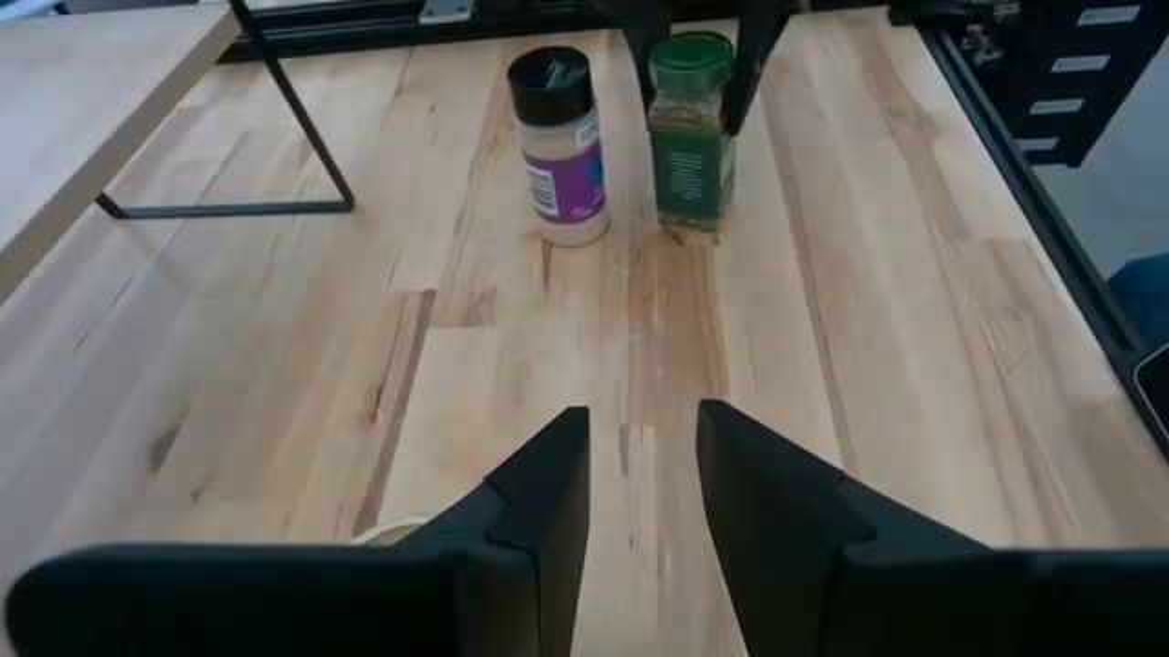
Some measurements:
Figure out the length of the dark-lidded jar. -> 11.7 cm
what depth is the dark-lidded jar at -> 32.6 cm
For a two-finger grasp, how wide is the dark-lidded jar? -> 4.5 cm
